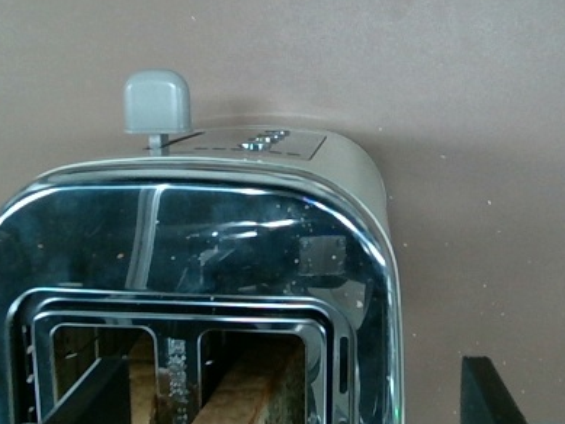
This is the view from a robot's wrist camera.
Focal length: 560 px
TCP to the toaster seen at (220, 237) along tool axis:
24mm
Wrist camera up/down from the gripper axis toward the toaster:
up
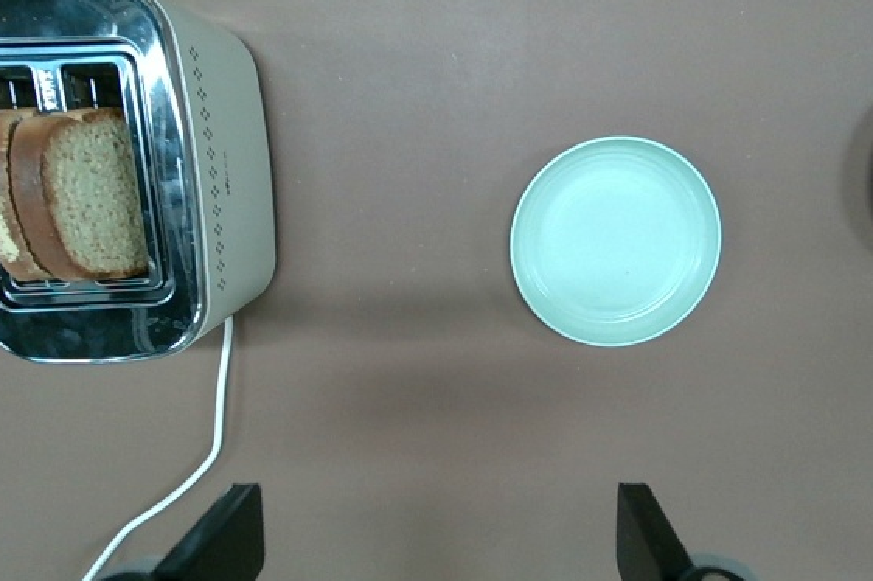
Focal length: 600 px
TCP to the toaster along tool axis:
215mm
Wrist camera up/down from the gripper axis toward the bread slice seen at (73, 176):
up
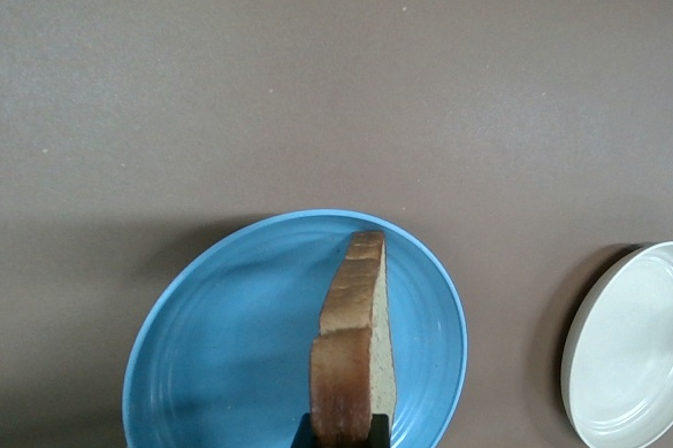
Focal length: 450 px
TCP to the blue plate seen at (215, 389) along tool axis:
80mm
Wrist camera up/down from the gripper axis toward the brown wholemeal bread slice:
up
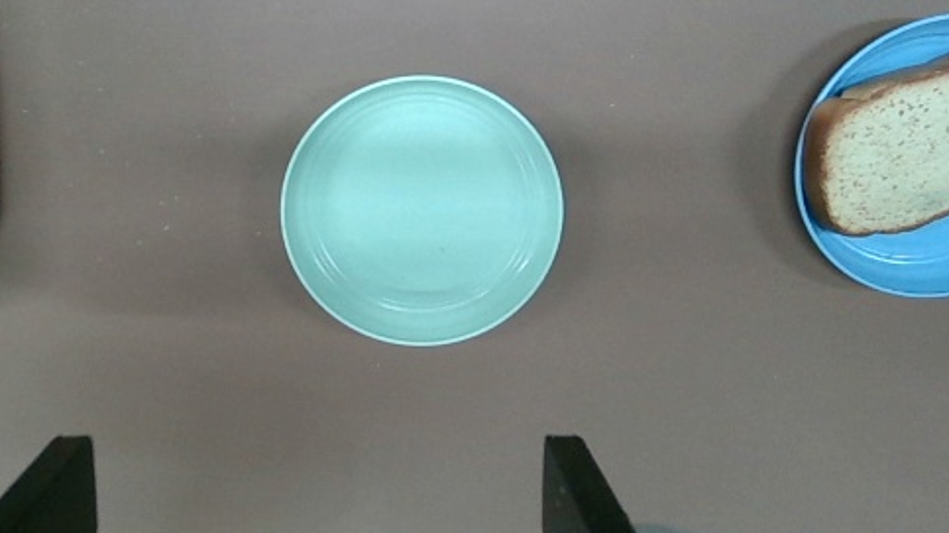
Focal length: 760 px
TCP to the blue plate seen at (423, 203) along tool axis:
393mm
